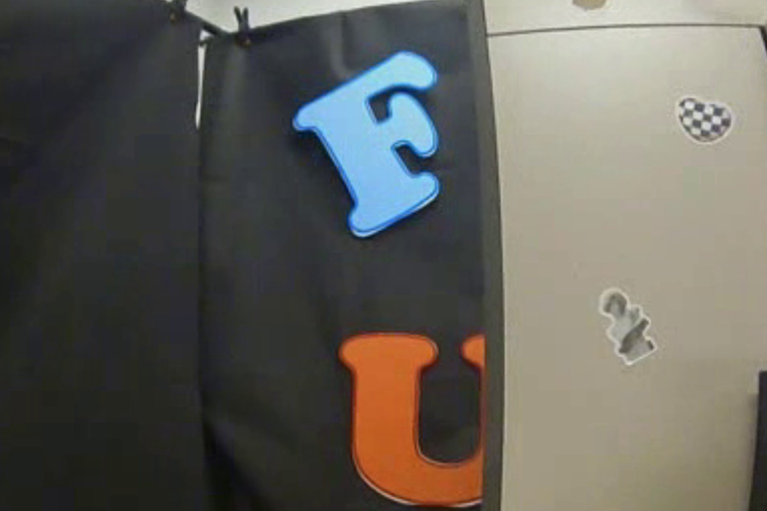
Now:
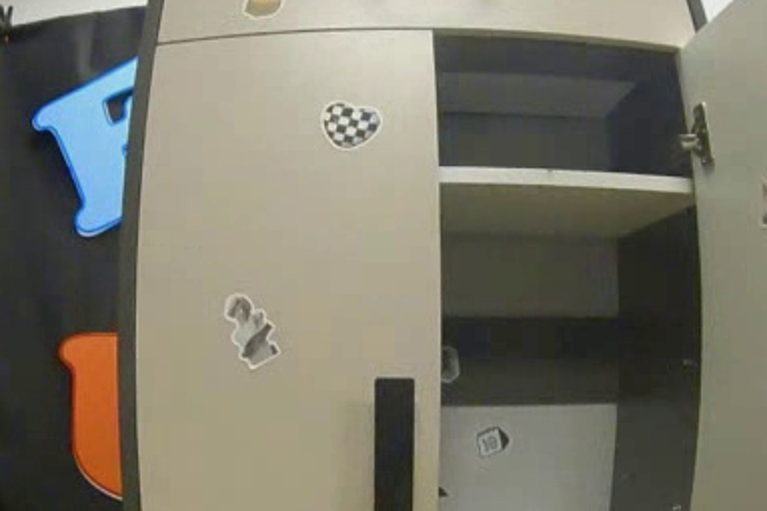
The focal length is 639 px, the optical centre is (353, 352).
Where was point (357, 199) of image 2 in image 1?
[720, 193]
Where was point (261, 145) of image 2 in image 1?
[621, 138]
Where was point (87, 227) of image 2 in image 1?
[362, 227]
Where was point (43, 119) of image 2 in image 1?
[304, 119]
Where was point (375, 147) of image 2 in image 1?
[731, 141]
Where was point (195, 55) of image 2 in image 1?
[531, 47]
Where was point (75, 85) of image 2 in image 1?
[333, 85]
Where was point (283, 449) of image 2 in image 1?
[657, 447]
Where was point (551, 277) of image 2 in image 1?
out of view
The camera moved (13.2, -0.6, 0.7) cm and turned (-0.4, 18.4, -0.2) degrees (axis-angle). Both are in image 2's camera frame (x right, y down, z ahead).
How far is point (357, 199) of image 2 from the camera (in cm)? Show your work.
Match in image 1: (720, 193)
Lens distortion: too large to triangulate
Estimated depth ≈ 48.2 cm
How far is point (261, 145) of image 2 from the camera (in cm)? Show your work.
Match in image 1: (621, 138)
Lens distortion: too large to triangulate
Estimated depth ≈ 48.3 cm
